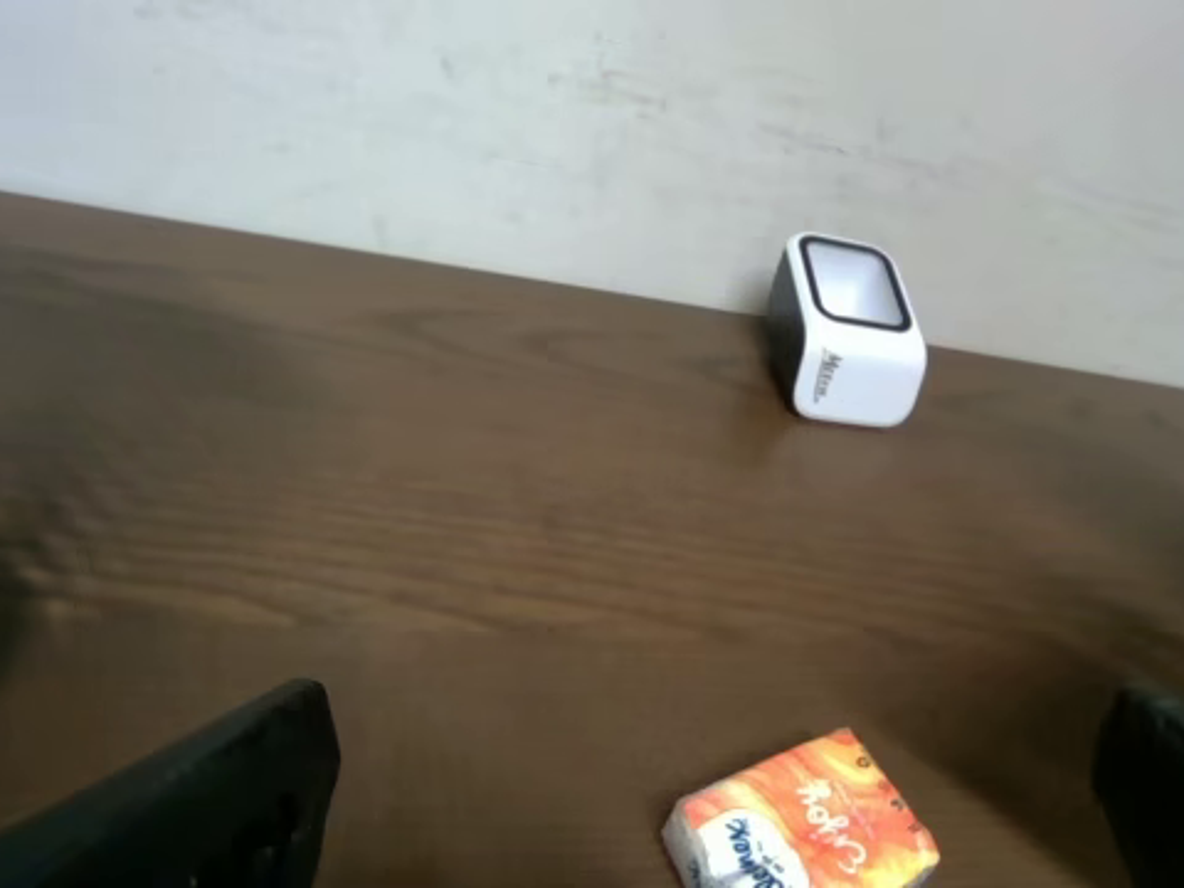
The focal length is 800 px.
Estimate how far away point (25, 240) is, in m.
0.45
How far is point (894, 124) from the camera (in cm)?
56.9
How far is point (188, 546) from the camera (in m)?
0.30
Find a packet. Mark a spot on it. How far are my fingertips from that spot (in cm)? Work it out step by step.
Where the fingertips would meet: pixel (702, 728), depth ≈ 9.5 cm
Packet: pixel (800, 825), depth ≈ 25.1 cm
Forward = object depth − fingertip depth = 25.1 − 9.5 = 15.6 cm
Right of the fingertips ≈ 2.9 cm
Down from the fingertips ≈ 8.6 cm
Straight-line distance = √(forward² + right² + down²) = √(15.6² + 2.9² + 8.6²) = 18.0 cm
